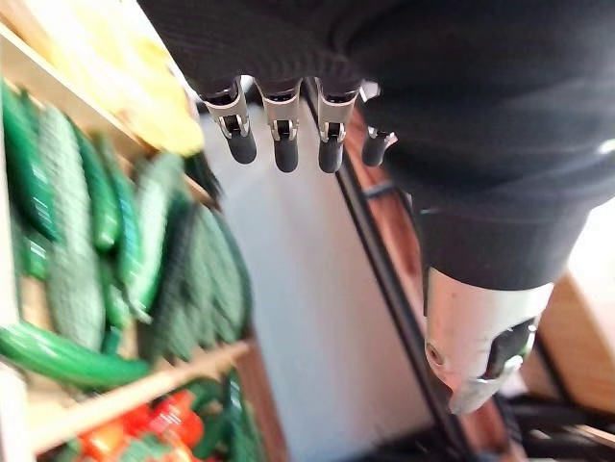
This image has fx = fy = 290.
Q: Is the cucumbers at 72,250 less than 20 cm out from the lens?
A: No
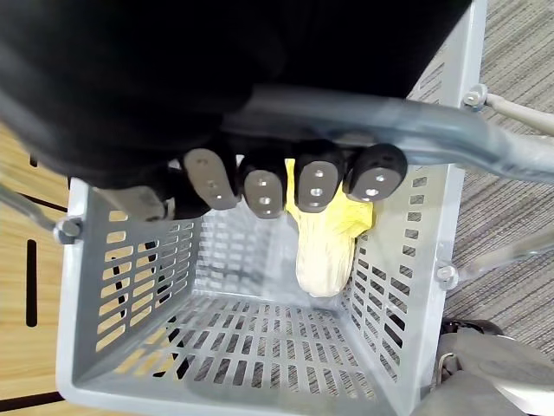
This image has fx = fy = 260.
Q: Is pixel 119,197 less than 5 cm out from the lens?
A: No
